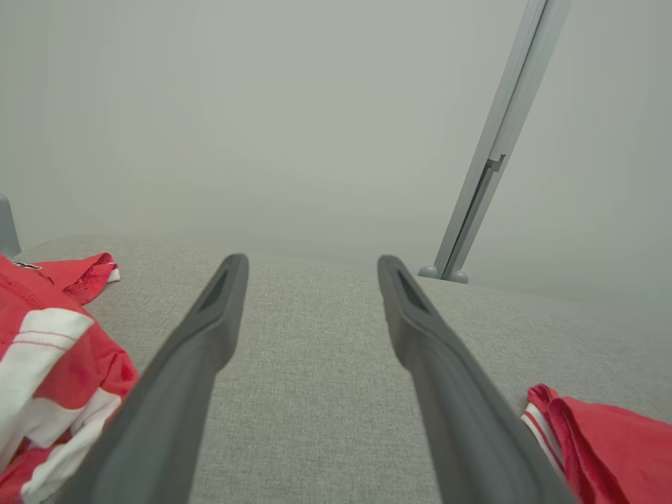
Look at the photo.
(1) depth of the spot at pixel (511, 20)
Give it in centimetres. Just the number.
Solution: 55.7
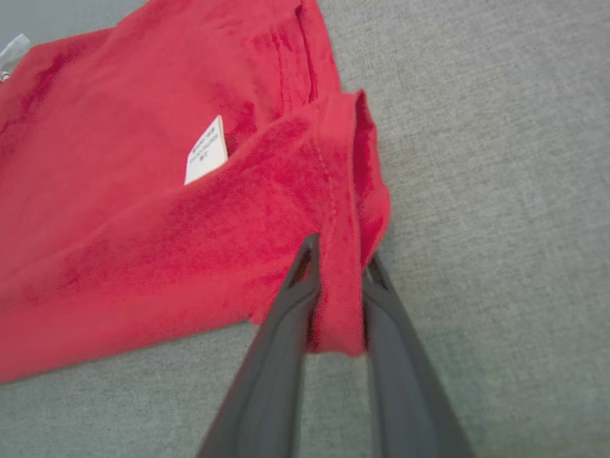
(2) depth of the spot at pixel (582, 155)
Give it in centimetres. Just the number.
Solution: 9.9
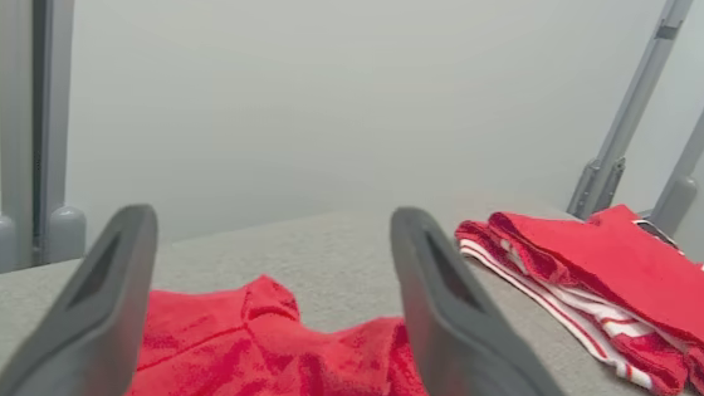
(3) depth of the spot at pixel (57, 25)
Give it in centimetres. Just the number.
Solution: 53.2
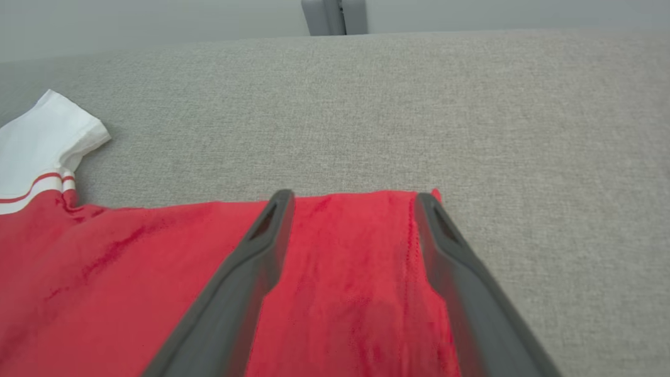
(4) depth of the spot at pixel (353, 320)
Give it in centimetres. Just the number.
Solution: 15.2
